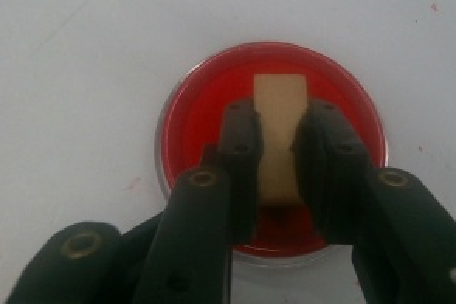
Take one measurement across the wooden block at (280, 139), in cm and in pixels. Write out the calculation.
Actual size ≈ 3.6 cm
Opposite edges: (280, 75), (280, 205)
Size in pixels = 205 − 75 = 130 px
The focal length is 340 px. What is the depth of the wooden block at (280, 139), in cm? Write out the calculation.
Distance = focal length × actual size ÷ size in pixels = 340 × 3.6 ÷ 130 = 9.4 cm
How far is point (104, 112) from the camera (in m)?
0.130
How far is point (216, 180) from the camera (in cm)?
7.0
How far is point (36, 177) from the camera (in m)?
0.120
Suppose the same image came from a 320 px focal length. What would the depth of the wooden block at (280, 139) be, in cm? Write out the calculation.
Distance = focal length × actual size ÷ size in pixels = 320 × 3.6 ÷ 130 = 8.9 cm
